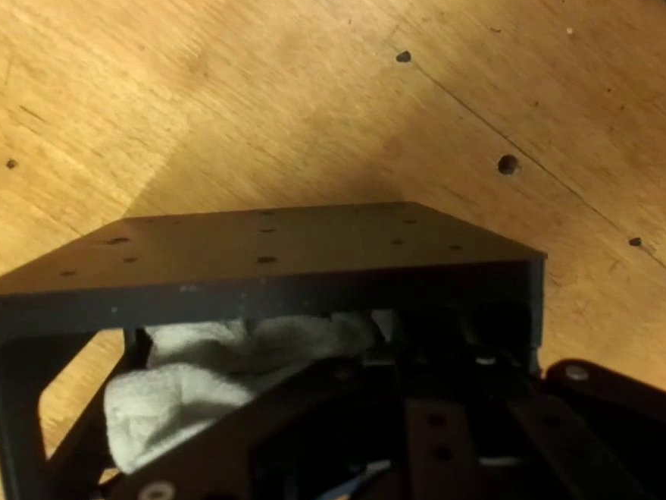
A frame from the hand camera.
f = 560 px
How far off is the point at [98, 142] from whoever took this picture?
0.243 meters

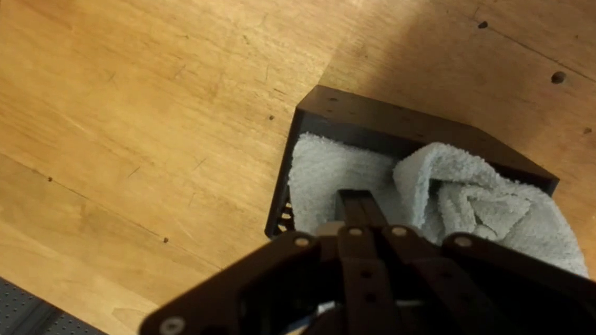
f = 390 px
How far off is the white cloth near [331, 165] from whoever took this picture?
0.192 meters

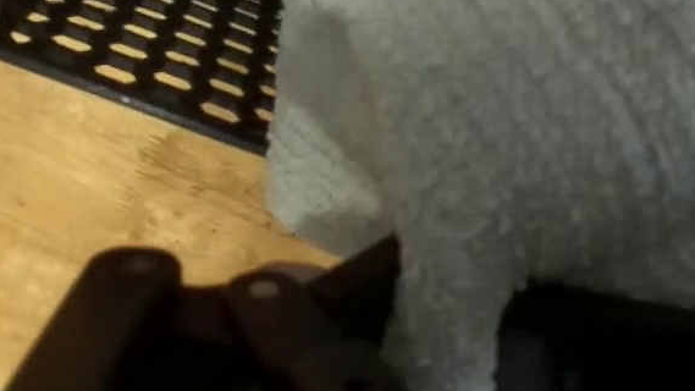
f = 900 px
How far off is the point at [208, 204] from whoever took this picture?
0.399 meters

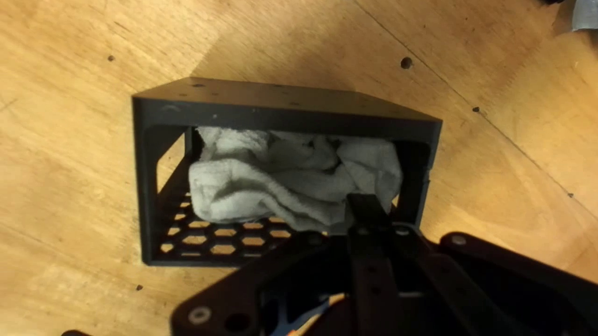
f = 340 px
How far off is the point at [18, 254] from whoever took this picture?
0.285 meters

